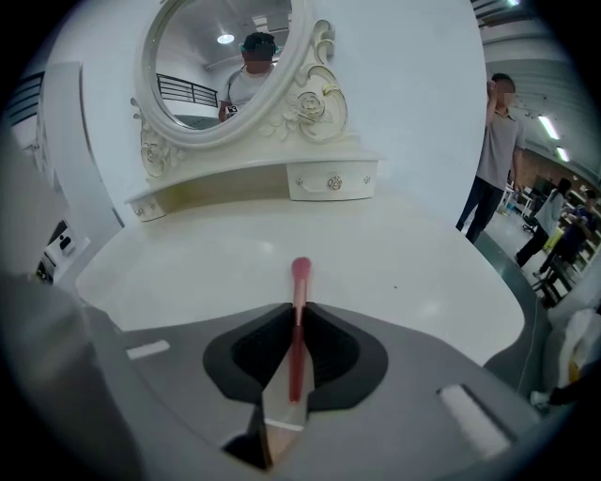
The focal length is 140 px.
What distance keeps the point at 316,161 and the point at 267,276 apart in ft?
0.70

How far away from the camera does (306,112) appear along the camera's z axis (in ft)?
0.88

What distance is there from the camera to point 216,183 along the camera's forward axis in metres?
0.37

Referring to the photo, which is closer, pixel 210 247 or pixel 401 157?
pixel 210 247

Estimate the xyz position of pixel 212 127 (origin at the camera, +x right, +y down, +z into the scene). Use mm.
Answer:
(-232, -292, 281)

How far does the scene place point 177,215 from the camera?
318 millimetres

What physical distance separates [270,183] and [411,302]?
396mm

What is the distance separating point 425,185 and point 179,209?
779 mm

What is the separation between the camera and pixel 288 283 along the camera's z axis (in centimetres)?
14.9

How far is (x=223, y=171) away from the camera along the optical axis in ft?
0.84

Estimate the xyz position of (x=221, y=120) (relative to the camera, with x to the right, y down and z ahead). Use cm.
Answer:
(-21.3, -31.4, 28.6)

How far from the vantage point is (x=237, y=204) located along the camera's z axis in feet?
1.04

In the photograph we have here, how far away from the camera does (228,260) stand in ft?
0.59

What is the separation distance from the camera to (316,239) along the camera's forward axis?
20.0 centimetres

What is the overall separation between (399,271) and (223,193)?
18.33 inches

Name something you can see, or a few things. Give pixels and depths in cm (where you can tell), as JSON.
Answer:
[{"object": "oval mirror", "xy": [221, 76]}, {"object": "small knobbed drawer", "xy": [331, 181], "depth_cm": 25.8}, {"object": "brush", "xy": [300, 273]}]

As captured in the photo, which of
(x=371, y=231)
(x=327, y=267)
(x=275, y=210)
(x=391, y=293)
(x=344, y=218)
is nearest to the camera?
(x=391, y=293)
